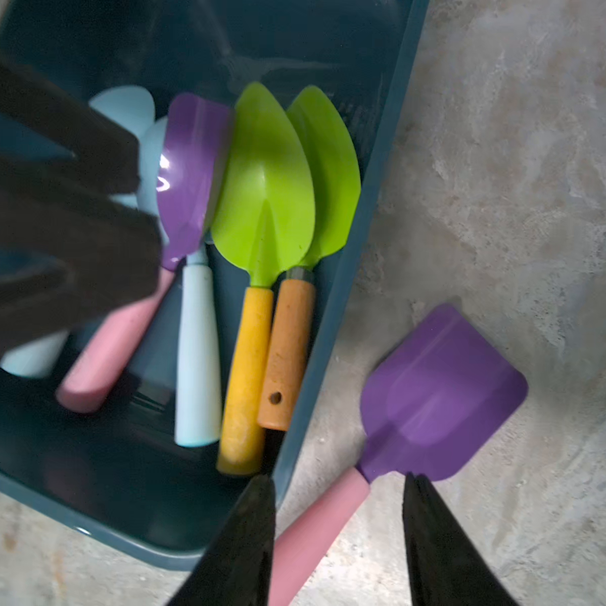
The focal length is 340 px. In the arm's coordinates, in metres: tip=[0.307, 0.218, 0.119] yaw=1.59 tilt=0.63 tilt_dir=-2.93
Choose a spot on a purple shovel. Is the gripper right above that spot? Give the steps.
Purple shovel: at (446, 389)
Going straight down, the gripper lands at: (357, 422)
Gap right in the picture ≈ 0.052 m
Gap up in the picture ≈ 0.019 m
Picture right, in the arm's axes = (cos(yaw), sin(yaw)) = (cos(1.59), sin(1.59)) = (-0.019, 1.000)
Picture up, in the arm's axes = (-sin(yaw), cos(yaw)) = (-1.000, -0.019)
Move = gap right · picture right + gap up · picture up = 0.052 · (-0.019, 1.000) + 0.019 · (-1.000, -0.019) = (-0.020, 0.052) m
New position = tip + move = (0.307, 0.218) + (-0.020, 0.052) = (0.287, 0.270) m
Distance to move = √((-0.020)² + 0.052²) = 0.056 m
Lined up (within 0.02 m)? 0.056 ≥ 0.02, so no
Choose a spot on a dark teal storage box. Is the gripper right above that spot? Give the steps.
Dark teal storage box: at (102, 472)
Going straight down, the gripper lands at: (357, 422)
Gap right in the picture ≈ -0.130 m
Gap up in the picture ≈ -0.020 m
Picture right, in the arm's axes = (cos(yaw), sin(yaw)) = (cos(1.59), sin(1.59)) = (-0.019, 1.000)
Picture up, in the arm's axes = (-sin(yaw), cos(yaw)) = (-1.000, -0.019)
Move = gap right · picture right + gap up · picture up = -0.130 · (-0.019, 1.000) + (-0.020) · (-1.000, -0.019) = (0.022, -0.130) m
New position = tip + move = (0.307, 0.218) + (0.022, -0.130) = (0.329, 0.088) m
Distance to move = √(0.022² + (-0.130)²) = 0.132 m
Lined up (within 0.02 m)? 0.132 ≥ 0.02, so no
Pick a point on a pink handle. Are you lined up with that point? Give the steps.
Pink handle: at (305, 541)
Going straight down, the gripper lands at: (357, 422)
Gap right in the picture ≈ -0.029 m
Gap up in the picture ≈ -0.060 m
Picture right, in the arm's axes = (cos(yaw), sin(yaw)) = (cos(1.59), sin(1.59)) = (-0.019, 1.000)
Picture up, in the arm's axes = (-sin(yaw), cos(yaw)) = (-1.000, -0.019)
Move = gap right · picture right + gap up · picture up = -0.029 · (-0.019, 1.000) + (-0.060) · (-1.000, -0.019) = (0.061, -0.028) m
New position = tip + move = (0.307, 0.218) + (0.061, -0.028) = (0.368, 0.190) m
Distance to move = √(0.061² + (-0.028)²) = 0.067 m
Lined up (within 0.02 m)? 0.067 ≥ 0.02, so no
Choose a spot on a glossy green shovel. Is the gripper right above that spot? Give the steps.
Glossy green shovel: at (264, 217)
Going straight down, the gripper lands at: (357, 422)
Gap right in the picture ≈ -0.055 m
Gap up in the picture ≈ 0.114 m
Picture right, in the arm's axes = (cos(yaw), sin(yaw)) = (cos(1.59), sin(1.59)) = (-0.019, 1.000)
Picture up, in the arm's axes = (-sin(yaw), cos(yaw)) = (-1.000, -0.019)
Move = gap right · picture right + gap up · picture up = -0.055 · (-0.019, 1.000) + 0.114 · (-1.000, -0.019) = (-0.113, -0.057) m
New position = tip + move = (0.307, 0.218) + (-0.113, -0.057) = (0.194, 0.161) m
Distance to move = √((-0.113)² + (-0.057)²) = 0.127 m
Lined up (within 0.02 m)? 0.127 ≥ 0.02, so no
